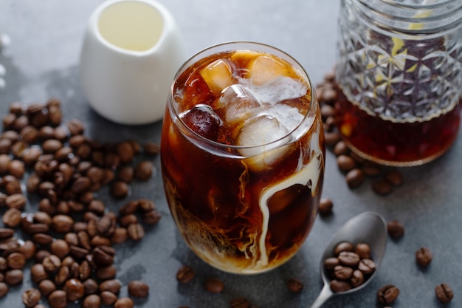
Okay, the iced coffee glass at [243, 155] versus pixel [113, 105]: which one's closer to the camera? iced coffee glass at [243, 155]
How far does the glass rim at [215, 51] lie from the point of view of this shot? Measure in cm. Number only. 58.0
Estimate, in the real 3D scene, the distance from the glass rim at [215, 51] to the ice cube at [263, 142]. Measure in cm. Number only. 7.1
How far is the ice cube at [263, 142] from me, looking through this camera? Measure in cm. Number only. 53.5
